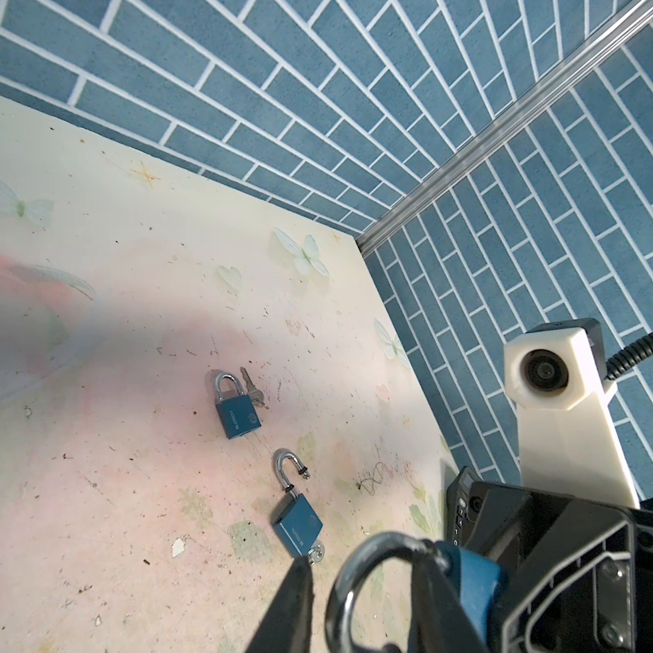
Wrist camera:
Q: Using a depth slice that isolates whichever of the steel shackle @ 348,588 and the open shackle @ 278,470 is nearer, would the slice contain the open shackle @ 278,470? Return JSON.
A: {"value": "no"}
Q: To bring the open shackle @ 278,470 and the gripper together by moving only the gripper, which way should it go in the camera view: left or right? Return JSON.
A: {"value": "left"}
Q: Suppose the lens is sharp at the distance of the open shackle @ 278,470. Is the steel shackle @ 348,588 blurry from being behind the focus or in front of the focus? Return JSON.
A: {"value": "in front of the focus"}
